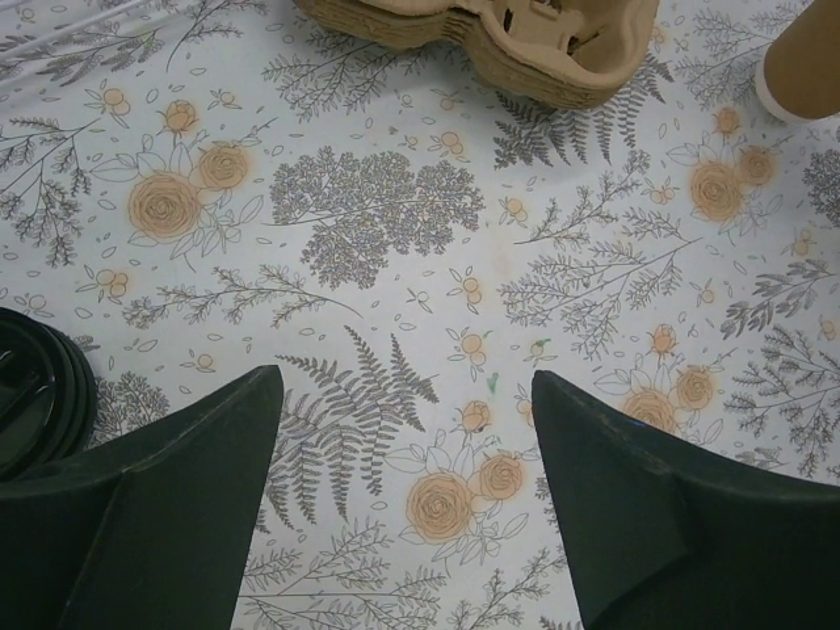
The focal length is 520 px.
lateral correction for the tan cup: Right
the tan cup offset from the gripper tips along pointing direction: 260mm
